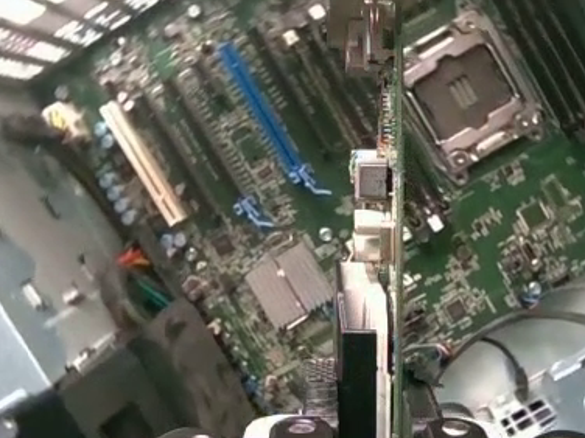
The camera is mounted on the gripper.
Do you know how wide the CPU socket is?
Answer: Roughly 7.4 cm.
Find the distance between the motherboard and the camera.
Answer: Roughly 39.2 cm.
